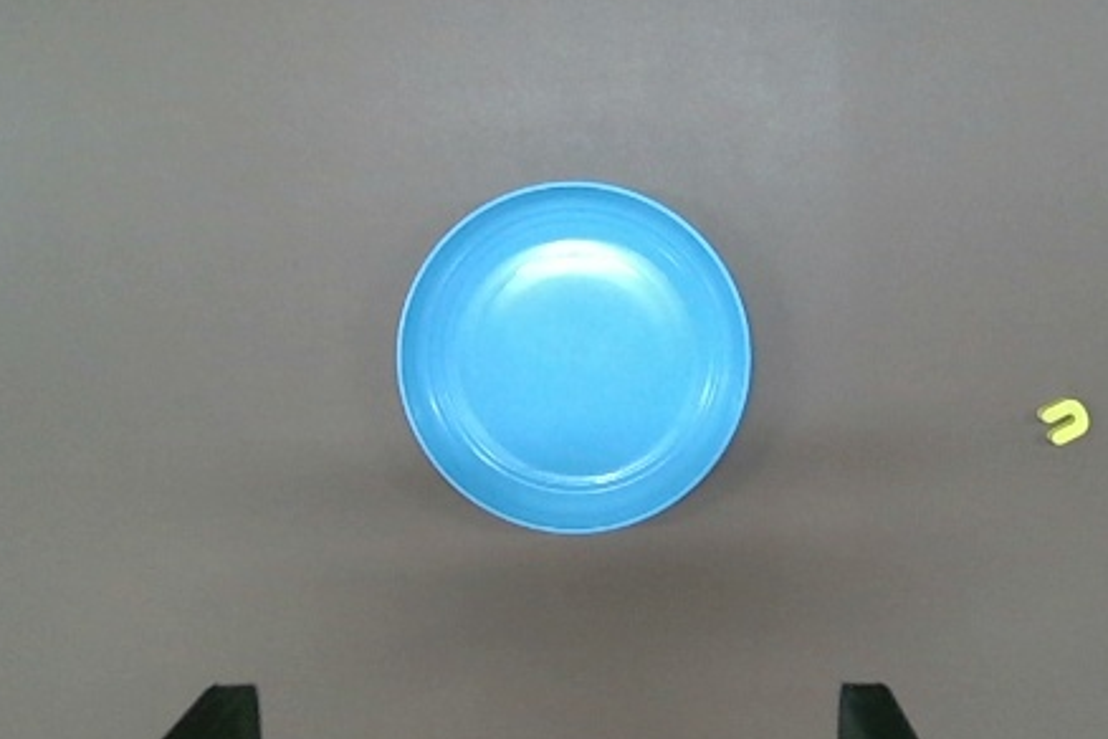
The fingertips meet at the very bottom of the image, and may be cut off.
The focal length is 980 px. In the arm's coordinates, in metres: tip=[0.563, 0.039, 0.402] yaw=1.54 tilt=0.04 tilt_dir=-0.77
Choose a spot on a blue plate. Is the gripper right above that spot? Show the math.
Blue plate: at (575, 355)
Spot straight below the gripper: (617, 360)
Error right in the picture: about -0.024 m
Error up in the picture: about 0.003 m
Picture right, in the arm's axes = (cos(yaw), sin(yaw)) = (cos(1.54), sin(1.54)) = (0.031, 1.000)
Picture up, in the arm's axes = (-sin(yaw), cos(yaw)) = (-1.000, 0.031)
Move = error right * picture right + error up * picture up = -0.024 * (0.031, 1.000) + 0.003 * (-1.000, 0.031) = (-0.004, -0.024) m
Goal = tip + move = (0.563, 0.039) + (-0.004, -0.024) = (0.559, 0.015) m
Length of the move = sqrt((-0.004)^2 + (-0.024)^2) = 0.024 m
Lined up (within 0.02 m)? 0.024 >= 0.02, so no
